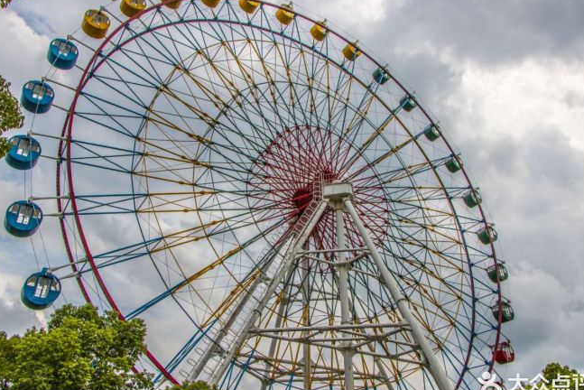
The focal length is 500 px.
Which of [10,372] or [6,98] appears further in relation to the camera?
[10,372]

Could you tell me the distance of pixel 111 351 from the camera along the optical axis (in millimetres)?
15458

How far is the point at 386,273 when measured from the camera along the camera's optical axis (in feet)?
55.8

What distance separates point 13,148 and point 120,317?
24.9ft

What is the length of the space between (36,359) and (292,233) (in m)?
10.9

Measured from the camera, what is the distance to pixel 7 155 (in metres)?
18.6

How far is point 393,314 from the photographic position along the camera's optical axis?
24.9 m

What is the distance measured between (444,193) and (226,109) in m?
12.7

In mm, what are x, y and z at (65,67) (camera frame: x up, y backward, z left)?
(5246, -20456, 9302)

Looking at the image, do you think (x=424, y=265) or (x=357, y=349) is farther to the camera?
(x=424, y=265)

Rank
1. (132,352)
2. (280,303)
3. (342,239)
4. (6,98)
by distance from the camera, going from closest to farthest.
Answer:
1. (6,98)
2. (132,352)
3. (342,239)
4. (280,303)

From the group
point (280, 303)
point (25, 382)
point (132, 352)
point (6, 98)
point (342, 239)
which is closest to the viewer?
point (6, 98)

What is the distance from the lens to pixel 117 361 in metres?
14.9

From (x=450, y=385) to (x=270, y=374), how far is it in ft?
37.7

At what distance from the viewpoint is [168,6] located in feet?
74.1

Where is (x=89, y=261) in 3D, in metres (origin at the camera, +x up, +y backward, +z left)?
(-2.49, -18.61, 7.58)

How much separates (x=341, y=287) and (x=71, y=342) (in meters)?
9.25

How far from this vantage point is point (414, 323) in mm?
15705

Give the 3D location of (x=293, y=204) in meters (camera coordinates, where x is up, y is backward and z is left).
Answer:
(-0.46, -23.97, -0.09)

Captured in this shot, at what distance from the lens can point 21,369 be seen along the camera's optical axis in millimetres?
13470

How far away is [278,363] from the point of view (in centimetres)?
2356

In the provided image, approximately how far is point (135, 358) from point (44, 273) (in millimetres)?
4853

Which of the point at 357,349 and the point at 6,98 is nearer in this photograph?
the point at 6,98
